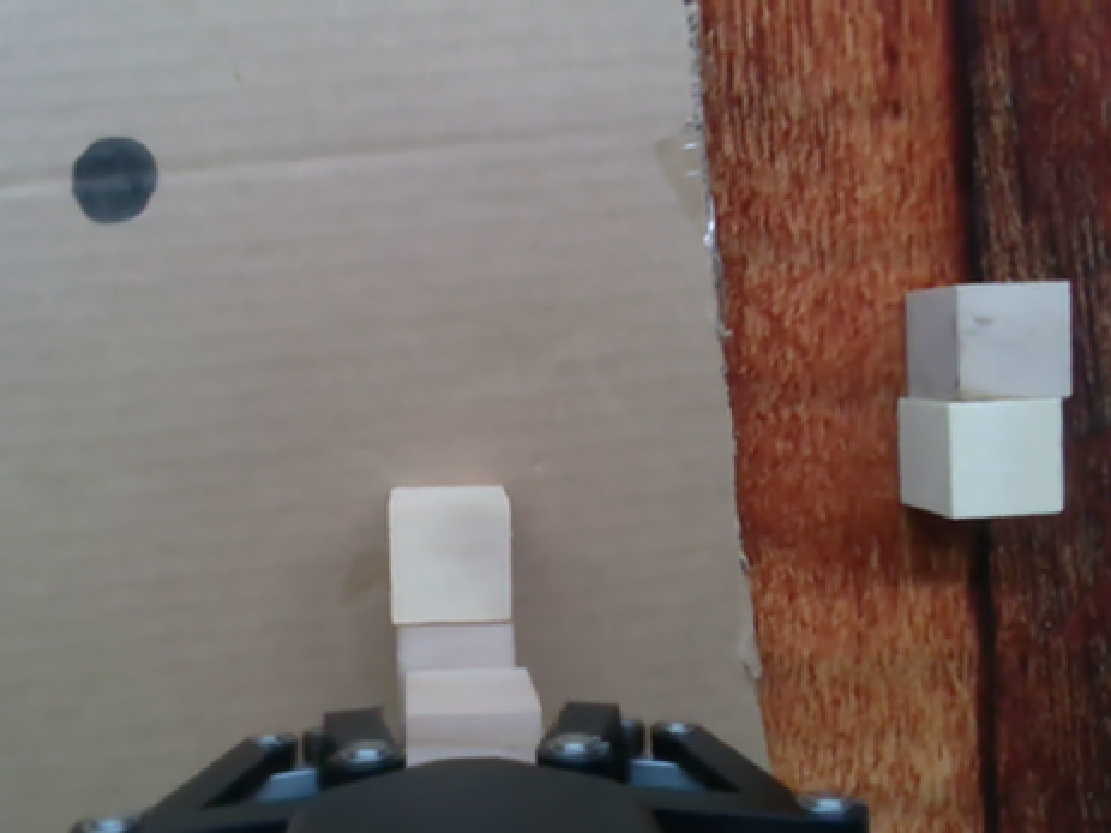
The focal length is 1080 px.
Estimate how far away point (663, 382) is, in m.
0.297
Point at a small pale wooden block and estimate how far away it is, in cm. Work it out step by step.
Location: (447, 519)
Opposite edges: (449, 488), (449, 622)
Span in pixels = 622 - 488 = 134 px
Actual span ~ 3.3 cm
Depth = focal length * actual span / span in pixels = 1080 * 3.3 / 134 = 26.6 cm
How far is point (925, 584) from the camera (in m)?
0.312
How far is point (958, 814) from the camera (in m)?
0.318
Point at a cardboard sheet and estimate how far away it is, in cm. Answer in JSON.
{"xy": [75, 421], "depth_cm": 28.7}
